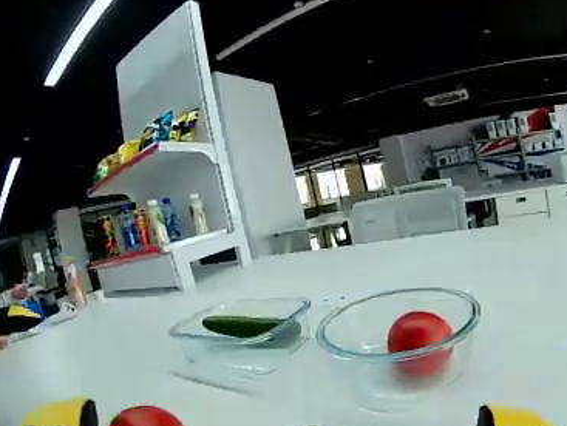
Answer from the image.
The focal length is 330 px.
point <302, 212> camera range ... 153 inches
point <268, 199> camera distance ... 134 inches
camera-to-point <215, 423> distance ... 11 inches
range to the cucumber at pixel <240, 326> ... 18 inches
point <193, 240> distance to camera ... 46 inches
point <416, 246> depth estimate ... 36 inches
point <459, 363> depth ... 10 inches
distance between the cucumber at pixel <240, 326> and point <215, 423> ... 8 inches
